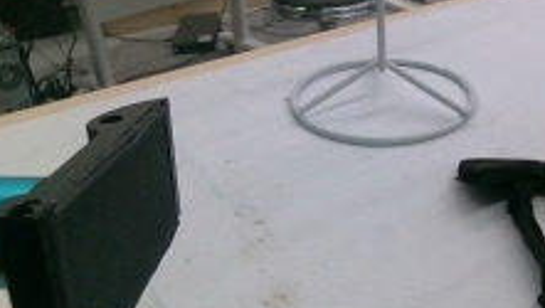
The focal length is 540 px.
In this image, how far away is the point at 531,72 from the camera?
0.408 metres

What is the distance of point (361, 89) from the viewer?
409mm

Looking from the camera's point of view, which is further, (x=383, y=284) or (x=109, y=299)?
(x=383, y=284)

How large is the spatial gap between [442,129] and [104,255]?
0.295 m

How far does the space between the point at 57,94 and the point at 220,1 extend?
0.958m

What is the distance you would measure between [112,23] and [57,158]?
247.4 centimetres

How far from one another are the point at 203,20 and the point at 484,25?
6.813 ft

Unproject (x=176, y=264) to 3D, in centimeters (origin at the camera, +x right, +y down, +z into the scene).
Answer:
(-4.4, 5.2, 26.9)

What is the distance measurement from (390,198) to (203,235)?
10.1 centimetres

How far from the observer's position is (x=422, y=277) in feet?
0.787

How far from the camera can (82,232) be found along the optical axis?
71 millimetres

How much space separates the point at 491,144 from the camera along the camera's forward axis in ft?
1.063

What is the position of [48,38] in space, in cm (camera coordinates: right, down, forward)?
(-103.9, -55.1, 262.0)

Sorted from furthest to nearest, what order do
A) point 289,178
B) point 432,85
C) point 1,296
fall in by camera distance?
point 432,85 → point 289,178 → point 1,296

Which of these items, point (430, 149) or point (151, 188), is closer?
point (151, 188)

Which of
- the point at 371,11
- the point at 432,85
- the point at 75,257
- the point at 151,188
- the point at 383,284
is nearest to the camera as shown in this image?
the point at 75,257

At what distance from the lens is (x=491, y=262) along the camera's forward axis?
242 mm

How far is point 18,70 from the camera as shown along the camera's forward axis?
1.547 meters

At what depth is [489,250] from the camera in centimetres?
24.9

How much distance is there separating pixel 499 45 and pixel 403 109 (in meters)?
0.155

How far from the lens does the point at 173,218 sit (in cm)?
10.0

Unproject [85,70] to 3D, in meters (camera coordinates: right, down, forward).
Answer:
(-0.690, -0.319, 2.083)
